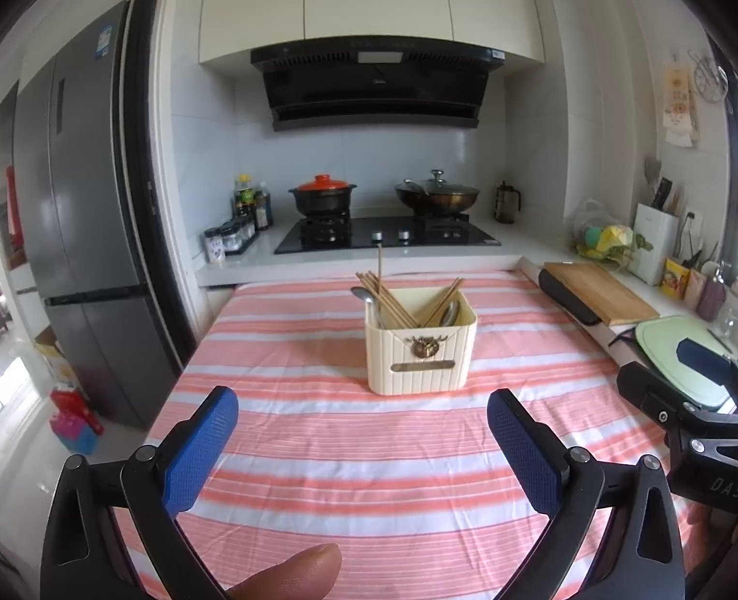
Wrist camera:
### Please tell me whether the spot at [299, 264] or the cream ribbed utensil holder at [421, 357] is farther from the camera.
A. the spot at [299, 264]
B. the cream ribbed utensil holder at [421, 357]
A.

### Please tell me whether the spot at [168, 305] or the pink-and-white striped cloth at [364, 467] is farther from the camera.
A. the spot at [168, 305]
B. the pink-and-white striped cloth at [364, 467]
A.

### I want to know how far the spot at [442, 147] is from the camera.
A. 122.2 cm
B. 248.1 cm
A.

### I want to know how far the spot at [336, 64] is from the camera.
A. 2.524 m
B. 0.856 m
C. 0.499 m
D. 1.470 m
B.

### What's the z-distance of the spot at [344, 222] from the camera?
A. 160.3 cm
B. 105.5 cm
B.

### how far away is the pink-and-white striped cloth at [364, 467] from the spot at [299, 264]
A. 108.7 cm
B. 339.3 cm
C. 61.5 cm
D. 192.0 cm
C.

